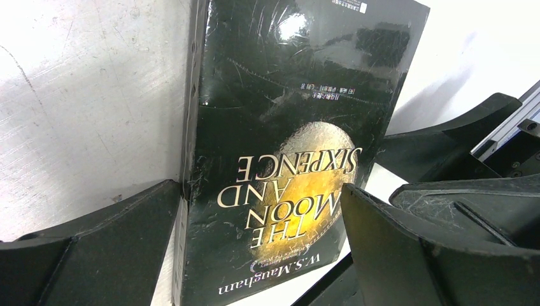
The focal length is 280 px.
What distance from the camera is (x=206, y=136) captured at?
0.132 meters

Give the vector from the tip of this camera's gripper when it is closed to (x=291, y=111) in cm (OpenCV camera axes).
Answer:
(1.8, -4.2, 0.2)

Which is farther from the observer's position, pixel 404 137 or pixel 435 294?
pixel 404 137

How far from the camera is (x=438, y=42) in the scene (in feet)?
0.747

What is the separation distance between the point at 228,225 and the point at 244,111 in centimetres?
7.0

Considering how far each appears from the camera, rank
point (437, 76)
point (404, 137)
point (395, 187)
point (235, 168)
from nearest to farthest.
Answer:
point (235, 168)
point (404, 137)
point (437, 76)
point (395, 187)

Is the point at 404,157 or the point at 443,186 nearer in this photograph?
the point at 443,186

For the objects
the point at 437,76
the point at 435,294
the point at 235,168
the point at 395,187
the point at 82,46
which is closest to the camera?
the point at 435,294

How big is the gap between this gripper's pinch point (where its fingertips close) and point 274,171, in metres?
0.018

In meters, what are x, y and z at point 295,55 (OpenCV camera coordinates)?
(0.013, -0.050, 0.138)

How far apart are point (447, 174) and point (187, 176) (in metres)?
0.217

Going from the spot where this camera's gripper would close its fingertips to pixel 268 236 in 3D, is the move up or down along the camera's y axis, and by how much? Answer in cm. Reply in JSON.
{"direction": "down", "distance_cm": 3.7}

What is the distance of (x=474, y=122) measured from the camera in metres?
0.213

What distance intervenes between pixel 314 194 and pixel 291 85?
83 mm

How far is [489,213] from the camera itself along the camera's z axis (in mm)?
158

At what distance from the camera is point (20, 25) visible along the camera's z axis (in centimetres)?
9.2

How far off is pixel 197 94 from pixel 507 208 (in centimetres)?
18.0

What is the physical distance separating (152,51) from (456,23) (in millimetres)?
247

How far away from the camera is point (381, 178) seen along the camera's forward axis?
0.272 m

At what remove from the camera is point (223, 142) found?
0.137 meters

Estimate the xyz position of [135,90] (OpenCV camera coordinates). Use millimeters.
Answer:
(-58, -29, 120)

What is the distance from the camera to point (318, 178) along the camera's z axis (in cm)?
18.8

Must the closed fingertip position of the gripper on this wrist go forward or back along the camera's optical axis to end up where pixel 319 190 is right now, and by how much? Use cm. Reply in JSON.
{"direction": "forward", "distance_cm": 4.6}

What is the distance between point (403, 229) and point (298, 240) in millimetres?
132

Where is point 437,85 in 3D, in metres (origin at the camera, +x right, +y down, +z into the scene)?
(0.159, -0.067, 0.256)

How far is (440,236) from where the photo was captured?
0.250 feet

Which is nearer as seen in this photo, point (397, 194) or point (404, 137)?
point (397, 194)
